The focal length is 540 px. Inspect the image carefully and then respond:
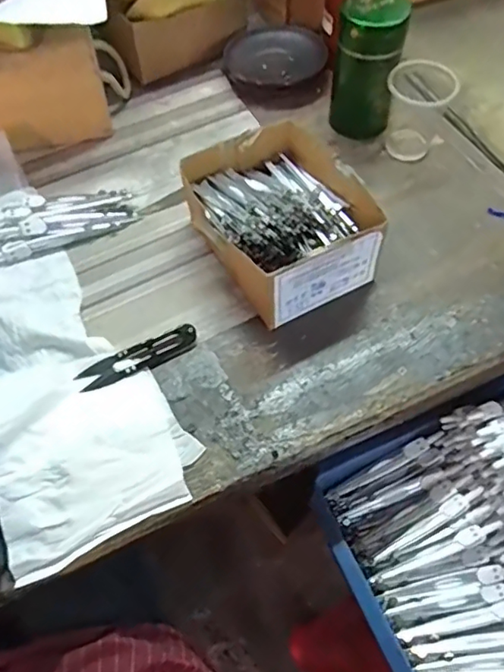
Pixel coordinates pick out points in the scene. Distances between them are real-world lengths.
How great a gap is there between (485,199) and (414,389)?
0.23 meters

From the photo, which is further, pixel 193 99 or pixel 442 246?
pixel 193 99

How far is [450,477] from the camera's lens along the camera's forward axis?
47.4 cm

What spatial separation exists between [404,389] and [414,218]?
0.612ft

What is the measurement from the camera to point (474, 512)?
455 millimetres

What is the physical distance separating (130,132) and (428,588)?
542mm

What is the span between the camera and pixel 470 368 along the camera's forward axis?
43.1cm

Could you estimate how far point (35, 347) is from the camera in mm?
435

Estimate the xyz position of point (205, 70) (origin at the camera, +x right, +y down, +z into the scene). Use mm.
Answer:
(-53, -304, 644)

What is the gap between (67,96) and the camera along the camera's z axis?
563mm

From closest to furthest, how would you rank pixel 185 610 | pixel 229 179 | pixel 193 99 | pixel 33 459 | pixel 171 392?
pixel 33 459 < pixel 171 392 < pixel 229 179 < pixel 193 99 < pixel 185 610

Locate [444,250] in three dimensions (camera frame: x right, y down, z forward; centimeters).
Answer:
(17.7, -7.8, 49.6)

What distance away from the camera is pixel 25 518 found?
0.37 metres

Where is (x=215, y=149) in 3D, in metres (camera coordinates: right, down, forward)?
(-0.031, -0.161, 0.485)

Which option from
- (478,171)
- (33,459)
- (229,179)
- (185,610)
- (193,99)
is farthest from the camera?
(185,610)

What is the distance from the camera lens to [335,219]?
459mm

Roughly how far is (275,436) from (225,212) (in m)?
0.19

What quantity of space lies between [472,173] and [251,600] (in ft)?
2.37

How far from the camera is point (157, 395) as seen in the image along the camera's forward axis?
1.377ft

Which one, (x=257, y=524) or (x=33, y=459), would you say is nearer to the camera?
(x=33, y=459)

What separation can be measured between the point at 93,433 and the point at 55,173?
0.30 meters

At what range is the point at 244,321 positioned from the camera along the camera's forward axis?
463 millimetres

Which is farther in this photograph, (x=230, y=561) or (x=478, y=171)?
(x=230, y=561)
